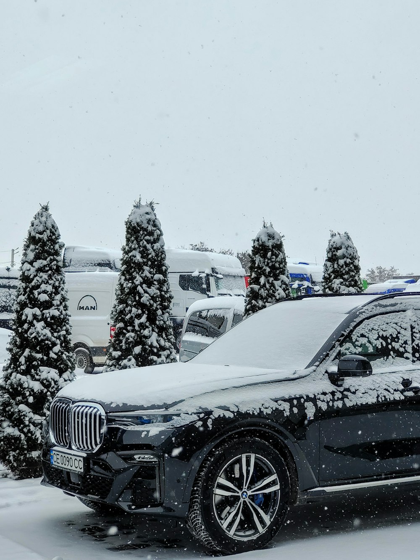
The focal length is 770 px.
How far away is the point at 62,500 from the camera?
6.68 m

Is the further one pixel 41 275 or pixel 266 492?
pixel 41 275

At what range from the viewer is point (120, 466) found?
191 inches

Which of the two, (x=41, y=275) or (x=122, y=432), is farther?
(x=41, y=275)

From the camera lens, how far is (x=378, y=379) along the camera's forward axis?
561cm

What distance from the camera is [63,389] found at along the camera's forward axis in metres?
5.89

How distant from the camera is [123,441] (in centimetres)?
487

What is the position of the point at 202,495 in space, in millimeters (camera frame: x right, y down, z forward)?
(-49, 1356, 4820)

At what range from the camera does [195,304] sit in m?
17.1

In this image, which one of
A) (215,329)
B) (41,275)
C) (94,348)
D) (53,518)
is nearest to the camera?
(53,518)

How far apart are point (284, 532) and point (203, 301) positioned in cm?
1151

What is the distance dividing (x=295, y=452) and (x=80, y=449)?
1452 millimetres

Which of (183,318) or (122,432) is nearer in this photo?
(122,432)

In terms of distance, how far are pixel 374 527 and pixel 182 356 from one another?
10150 millimetres

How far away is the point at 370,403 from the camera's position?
5.45 metres

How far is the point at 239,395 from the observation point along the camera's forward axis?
5.08 m

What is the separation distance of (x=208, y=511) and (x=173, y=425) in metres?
0.59

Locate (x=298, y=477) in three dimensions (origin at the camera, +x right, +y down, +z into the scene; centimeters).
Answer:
(60, 133, 516)

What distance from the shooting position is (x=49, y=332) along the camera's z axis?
27.4 feet

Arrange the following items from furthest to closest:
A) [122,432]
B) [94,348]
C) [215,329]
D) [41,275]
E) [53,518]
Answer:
[94,348] → [215,329] → [41,275] → [53,518] → [122,432]

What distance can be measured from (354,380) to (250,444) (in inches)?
38.1

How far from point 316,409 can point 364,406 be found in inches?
15.9

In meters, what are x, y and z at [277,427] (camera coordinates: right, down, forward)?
(0.45, 0.98, 5.09)
